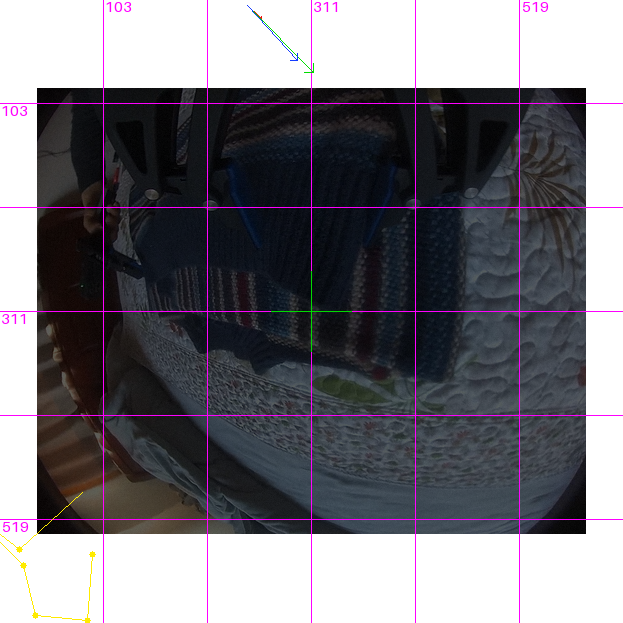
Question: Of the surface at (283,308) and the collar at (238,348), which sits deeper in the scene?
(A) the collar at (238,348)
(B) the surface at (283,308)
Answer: A

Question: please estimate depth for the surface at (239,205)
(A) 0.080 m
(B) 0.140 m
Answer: A

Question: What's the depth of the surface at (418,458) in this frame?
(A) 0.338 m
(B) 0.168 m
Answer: B

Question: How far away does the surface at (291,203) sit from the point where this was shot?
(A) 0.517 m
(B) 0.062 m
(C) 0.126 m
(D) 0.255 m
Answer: C

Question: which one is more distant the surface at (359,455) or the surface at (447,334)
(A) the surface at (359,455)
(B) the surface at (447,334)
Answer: A

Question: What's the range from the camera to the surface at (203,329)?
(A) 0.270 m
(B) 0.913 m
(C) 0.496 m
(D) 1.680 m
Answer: A

